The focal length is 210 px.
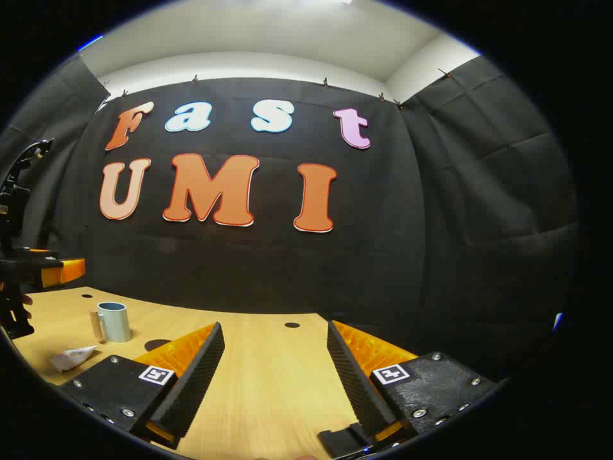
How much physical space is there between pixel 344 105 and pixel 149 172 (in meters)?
0.981

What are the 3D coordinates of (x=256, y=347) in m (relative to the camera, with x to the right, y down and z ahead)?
(-0.104, 0.307, 0.386)

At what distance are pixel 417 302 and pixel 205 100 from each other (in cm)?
147.3

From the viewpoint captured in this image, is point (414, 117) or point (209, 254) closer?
point (209, 254)

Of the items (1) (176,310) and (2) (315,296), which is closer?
(1) (176,310)

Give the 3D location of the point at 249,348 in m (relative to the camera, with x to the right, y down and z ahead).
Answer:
(-0.118, 0.306, 0.377)

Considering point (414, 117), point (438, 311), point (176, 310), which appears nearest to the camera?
point (176, 310)

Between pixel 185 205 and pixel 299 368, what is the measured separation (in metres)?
0.675

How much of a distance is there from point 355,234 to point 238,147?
600 mm

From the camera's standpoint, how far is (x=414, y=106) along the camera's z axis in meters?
0.854

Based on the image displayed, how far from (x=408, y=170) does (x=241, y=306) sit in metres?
1.020

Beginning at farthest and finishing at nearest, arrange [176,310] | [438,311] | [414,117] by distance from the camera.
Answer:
[414,117]
[438,311]
[176,310]

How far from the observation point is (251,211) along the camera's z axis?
697 mm

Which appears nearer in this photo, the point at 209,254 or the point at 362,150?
the point at 209,254

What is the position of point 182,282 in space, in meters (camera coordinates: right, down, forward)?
(-0.450, 0.221, 0.626)

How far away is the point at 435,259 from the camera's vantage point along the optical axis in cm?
77.5

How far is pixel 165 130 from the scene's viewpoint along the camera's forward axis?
618 mm

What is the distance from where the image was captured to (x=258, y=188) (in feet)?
2.321

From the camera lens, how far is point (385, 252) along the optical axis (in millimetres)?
816

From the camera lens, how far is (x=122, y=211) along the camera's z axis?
1.842 ft

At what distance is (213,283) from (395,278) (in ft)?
2.456

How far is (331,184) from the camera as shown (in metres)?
0.783

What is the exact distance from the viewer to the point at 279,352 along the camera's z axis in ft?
1.233
